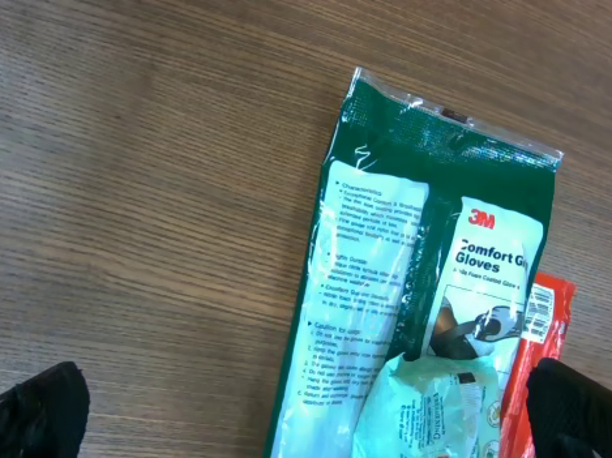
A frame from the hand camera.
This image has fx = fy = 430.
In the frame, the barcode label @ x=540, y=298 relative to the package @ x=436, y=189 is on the right.
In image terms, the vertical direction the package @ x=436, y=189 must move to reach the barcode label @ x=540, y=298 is down.
